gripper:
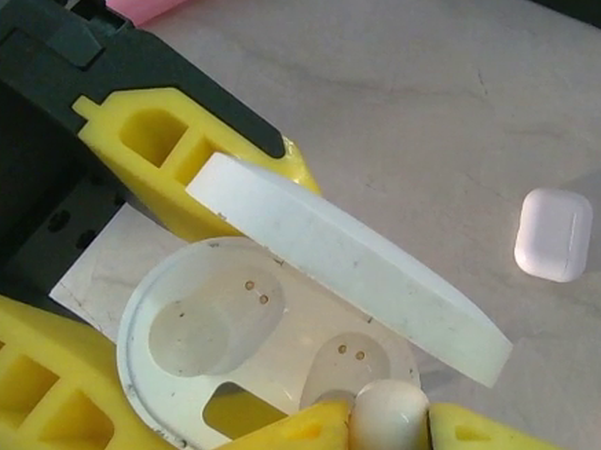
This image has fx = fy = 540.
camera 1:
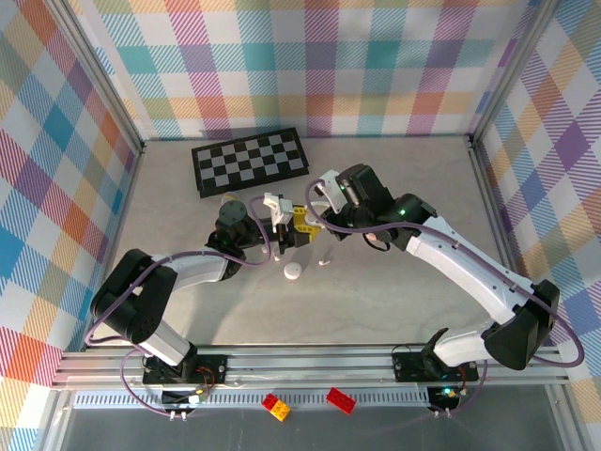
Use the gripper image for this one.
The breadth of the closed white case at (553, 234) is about 4.4 cm.
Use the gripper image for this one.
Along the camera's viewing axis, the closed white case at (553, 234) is 33.6 cm out.
